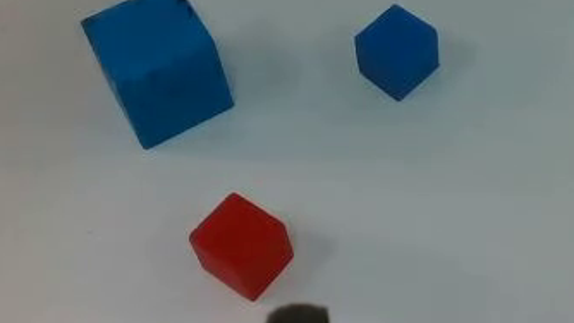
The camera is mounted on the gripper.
Query: If this image were rotated 180 degrees, on which side of the small red cube at 241,243 would the small blue block at 397,45 be, left or right?
Result: left
Query: Viewed upside down, would the big blue block at 157,54 look higher in the photo than the small red cube at 241,243?
Result: no
Query: Which way, leftward or rightward in the camera's view, must the small red cube at 241,243 be slid to knock into the small blue block at 397,45?
Result: rightward
Query: Should a person facing the camera turn left to look at the big blue block at 157,54?
Result: no
